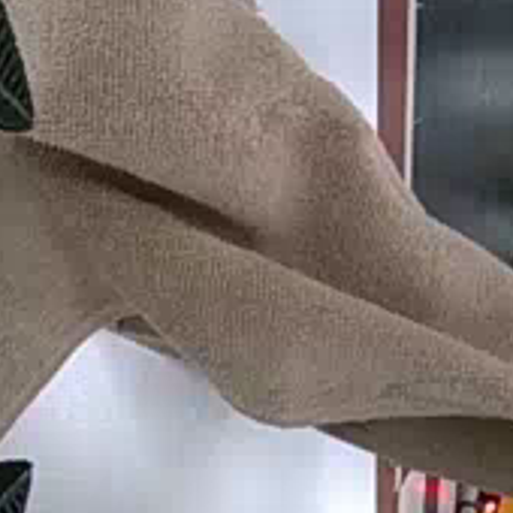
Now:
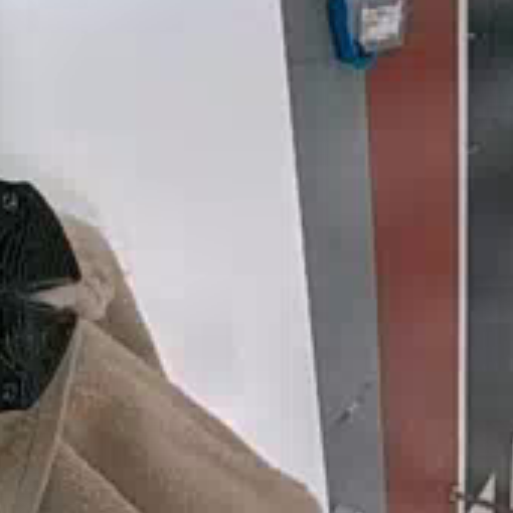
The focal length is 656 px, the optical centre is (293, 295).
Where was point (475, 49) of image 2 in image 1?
[422, 20]
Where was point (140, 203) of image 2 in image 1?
[272, 16]
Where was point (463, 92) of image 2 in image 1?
[410, 61]
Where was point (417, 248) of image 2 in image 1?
hidden
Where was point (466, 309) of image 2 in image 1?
hidden
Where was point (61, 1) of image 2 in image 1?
out of view
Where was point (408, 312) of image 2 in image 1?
hidden
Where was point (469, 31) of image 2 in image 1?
[417, 2]
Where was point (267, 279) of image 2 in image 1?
hidden
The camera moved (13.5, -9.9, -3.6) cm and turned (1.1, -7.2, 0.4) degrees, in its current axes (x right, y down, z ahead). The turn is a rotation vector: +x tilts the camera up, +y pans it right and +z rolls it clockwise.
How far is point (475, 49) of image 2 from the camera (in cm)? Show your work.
Match in image 1: (422, 20)
Lens distortion: small
Without the rotation = (422, 20) rotated by (-1.1, 7.2, -0.4) degrees = (507, 25)
Shift in x = 507 − 475 = 32 px
Pixels from centre = 507 − 293 = 214 px
Depth = (focal length × move right − pixels from centre × move ahead) / shift = (656 × 13.5 − 214 × (-3.6)) / 32 = (8856 − (-770.4)) / 32 = 9626.4 / 32 = 300.8 cm
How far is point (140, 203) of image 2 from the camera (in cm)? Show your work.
Match in image 1: (272, 16)
Lens distortion: small
Without the rotation = (272, 16) rotated by (-1.1, 7.2, -0.4) degrees = (353, 30)
Shift in x = 353 − 140 = 213 px
Pixels from centre = 353 − 293 = 60 px
Depth = (focal length × move right − pixels from centre × move ahead) / shift = (656 × 13.5 − 60 × (-3.6)) / 213 = (8856 − (-216)) / 213 = 9072 / 213 = 42.6 cm
